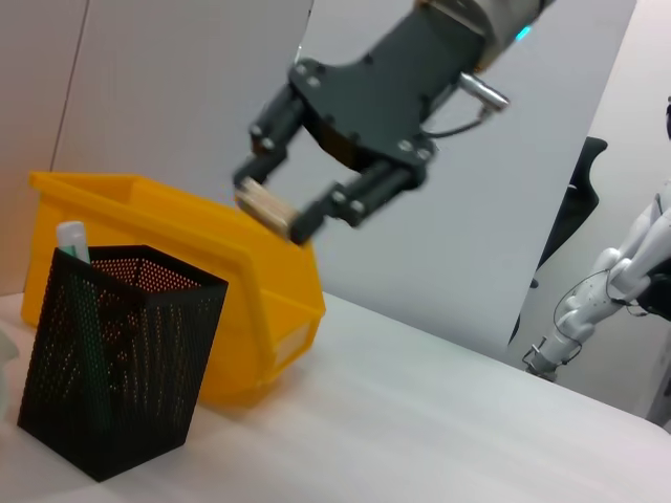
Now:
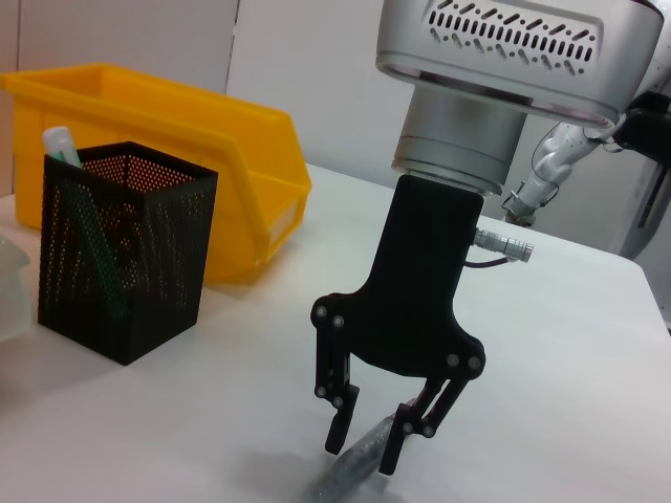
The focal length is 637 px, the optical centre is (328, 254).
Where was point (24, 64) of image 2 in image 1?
[58, 167]
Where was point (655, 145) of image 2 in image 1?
out of view
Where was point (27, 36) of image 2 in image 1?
[66, 142]
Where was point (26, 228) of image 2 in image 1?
[28, 327]
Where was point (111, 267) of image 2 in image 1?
[102, 370]
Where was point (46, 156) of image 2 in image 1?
[56, 249]
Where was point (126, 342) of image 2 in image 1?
[105, 455]
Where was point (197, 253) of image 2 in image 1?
[196, 364]
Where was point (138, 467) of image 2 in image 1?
out of view
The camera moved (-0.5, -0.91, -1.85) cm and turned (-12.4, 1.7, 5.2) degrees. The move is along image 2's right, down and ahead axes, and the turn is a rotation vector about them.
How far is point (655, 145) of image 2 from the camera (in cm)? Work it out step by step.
Same point in image 1: out of view, so can't triangulate
Depth ≈ 189.5 cm
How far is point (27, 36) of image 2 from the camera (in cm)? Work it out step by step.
Same point in image 1: (66, 142)
Lens distortion: small
Without the rotation = (66, 142) rotated by (12.4, -1.7, -5.2) degrees = (10, 17)
Disparity in y = 17 - 36 = -19 px
Pixels from centre = 17 - 254 = -237 px
Depth = (focal length · move down - pixels from centre · move ahead) / disparity = (637 · (-0.91) - (-237) · (-1.85)) / (-19) = (-579.67 - 438.45) / (-19) = -1018.12 / (-19) = 53.6 cm
